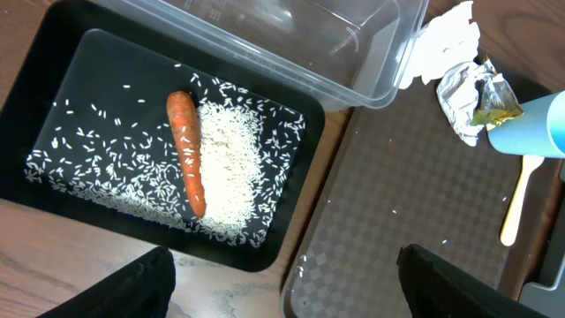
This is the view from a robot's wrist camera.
For pointing at the black tray near 73,18, the required shift in the wrist image is up.
I need to move sideways to line up with the cup near 531,135, and the move is 27.7 cm to the right.
The side offset from the fingertips to the black tray near 73,18 works out to 19.7 cm to the left.
To center on the carrot near 181,110, the arm must translate left.
